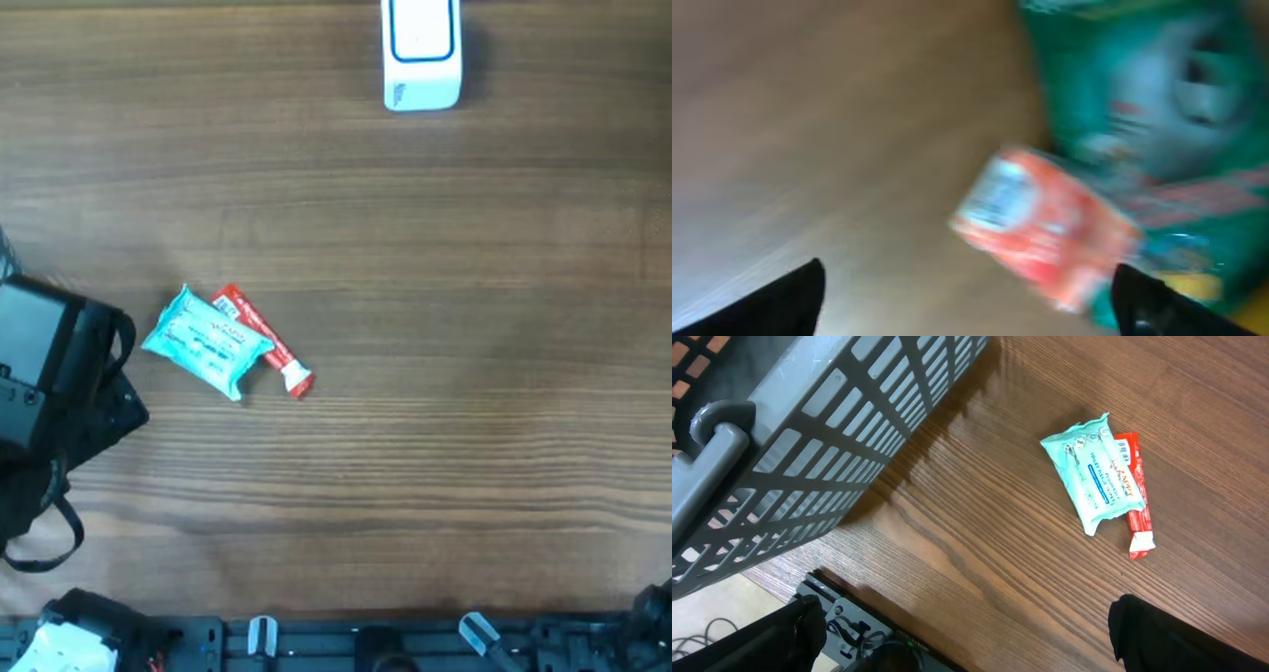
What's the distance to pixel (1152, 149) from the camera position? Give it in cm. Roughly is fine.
approximately 17 centimeters
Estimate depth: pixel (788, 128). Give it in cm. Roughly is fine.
approximately 19 centimeters
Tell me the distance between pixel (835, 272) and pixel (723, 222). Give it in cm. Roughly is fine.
approximately 8 centimeters
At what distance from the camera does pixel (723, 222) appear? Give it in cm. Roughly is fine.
approximately 18 centimeters
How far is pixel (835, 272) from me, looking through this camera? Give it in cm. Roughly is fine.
approximately 17 centimeters
